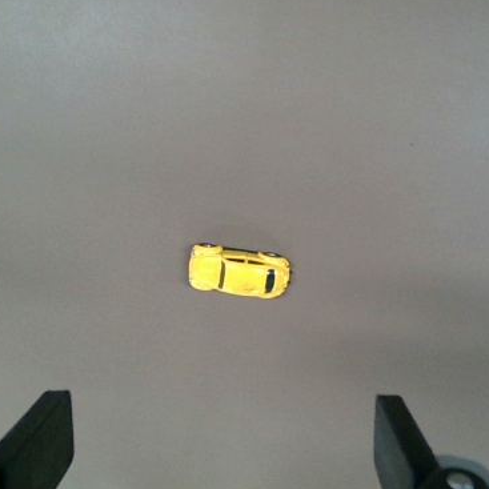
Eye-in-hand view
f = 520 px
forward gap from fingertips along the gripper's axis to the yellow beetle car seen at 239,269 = 0.361 m
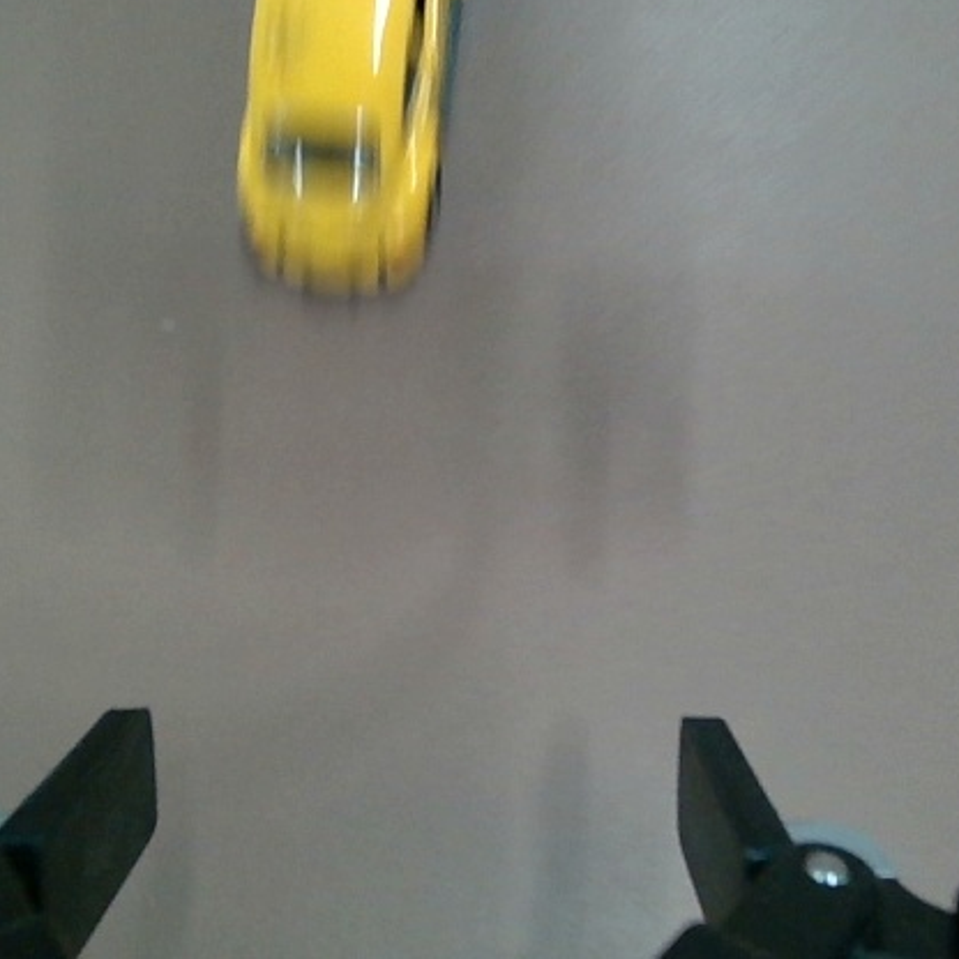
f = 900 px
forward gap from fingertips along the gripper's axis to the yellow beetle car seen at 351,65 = 0.035 m
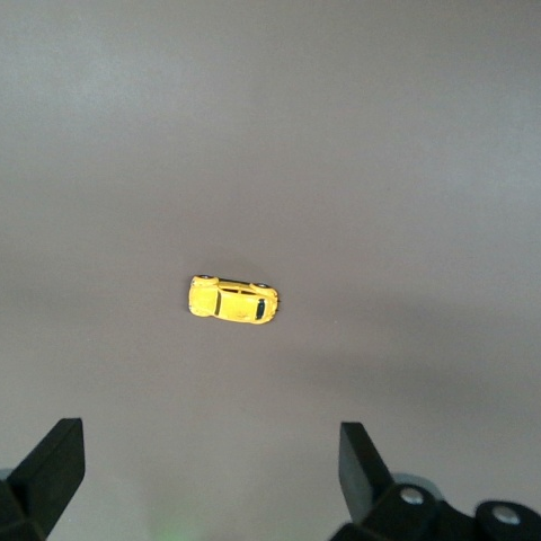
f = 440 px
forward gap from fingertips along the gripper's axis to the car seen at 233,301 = 0.342 m
